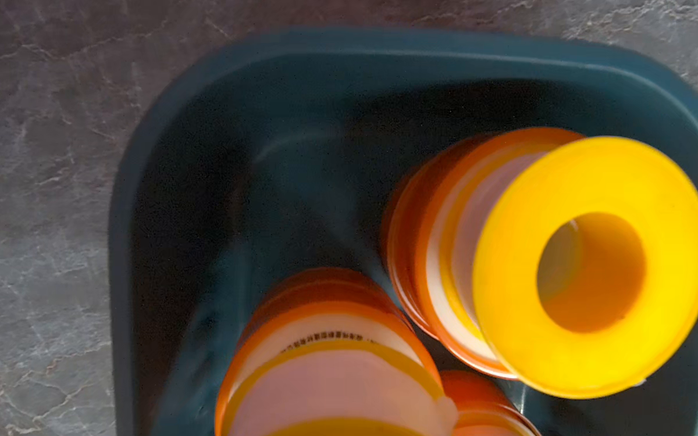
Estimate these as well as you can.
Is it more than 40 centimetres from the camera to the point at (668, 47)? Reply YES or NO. NO
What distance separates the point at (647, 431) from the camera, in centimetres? ~12.3 centimetres
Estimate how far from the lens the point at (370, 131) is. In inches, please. ~6.1 inches
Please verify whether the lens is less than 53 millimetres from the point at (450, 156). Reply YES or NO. NO
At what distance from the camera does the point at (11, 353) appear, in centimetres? ~16.0 centimetres
